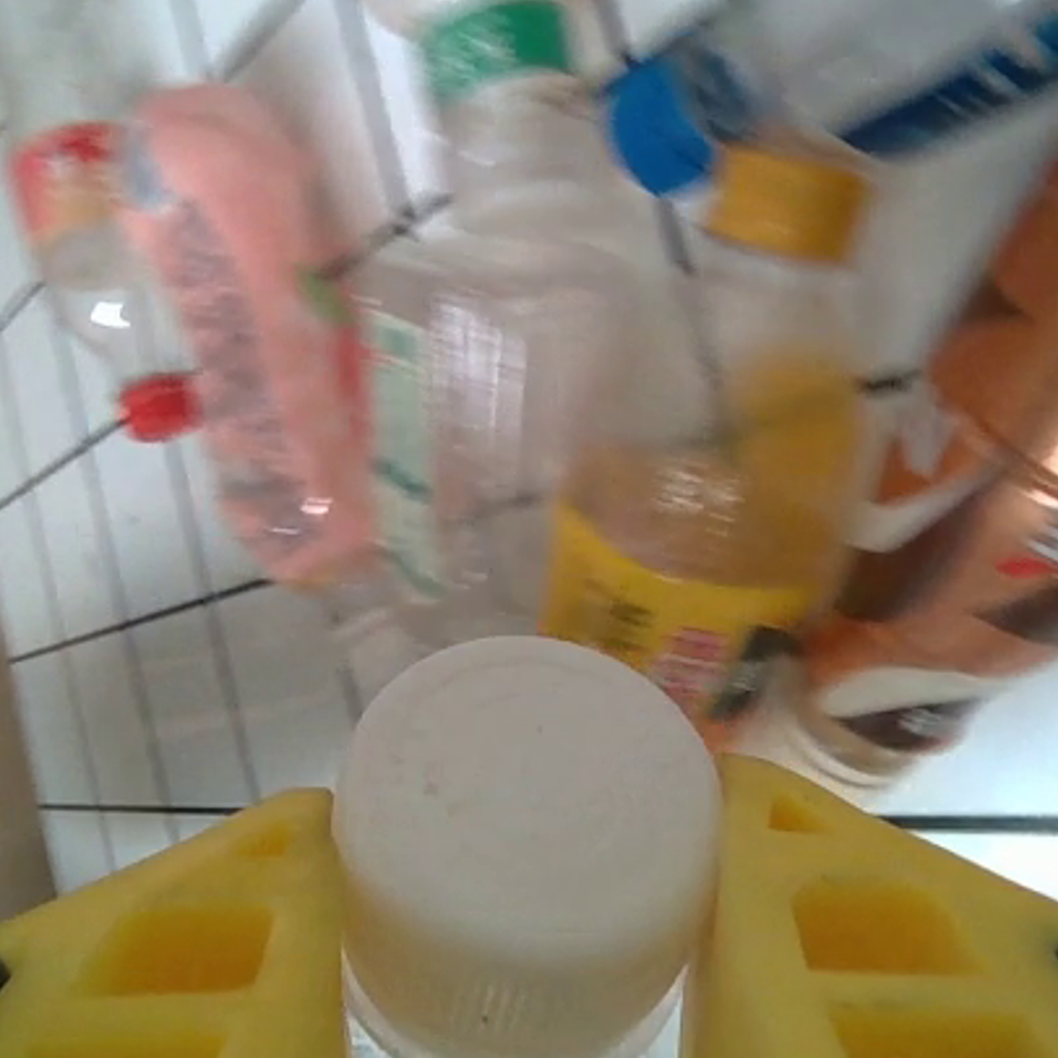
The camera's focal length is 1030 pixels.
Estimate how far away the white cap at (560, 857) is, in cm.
7.6
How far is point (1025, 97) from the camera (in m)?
0.19
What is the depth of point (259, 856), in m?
0.08
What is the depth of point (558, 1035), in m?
0.07
